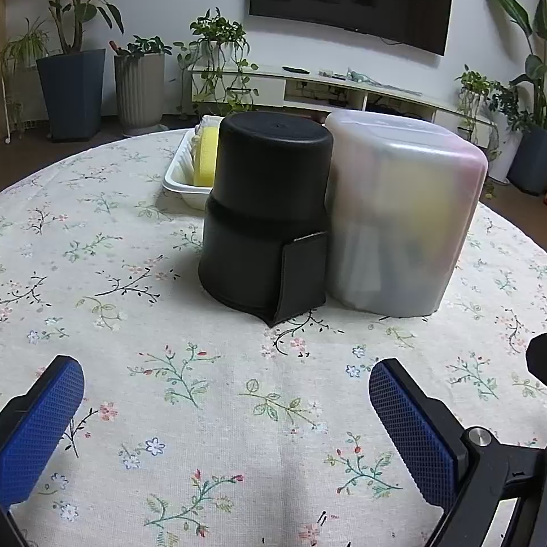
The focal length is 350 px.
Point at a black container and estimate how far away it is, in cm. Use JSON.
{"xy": [263, 259], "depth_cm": 20.4}
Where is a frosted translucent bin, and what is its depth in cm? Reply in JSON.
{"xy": [404, 187], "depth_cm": 17.6}
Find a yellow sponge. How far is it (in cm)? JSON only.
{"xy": [204, 165], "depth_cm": 31.8}
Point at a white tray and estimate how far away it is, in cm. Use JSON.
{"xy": [175, 185], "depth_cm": 29.8}
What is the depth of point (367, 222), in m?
0.20
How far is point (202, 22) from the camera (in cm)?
158.0
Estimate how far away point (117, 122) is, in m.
2.11
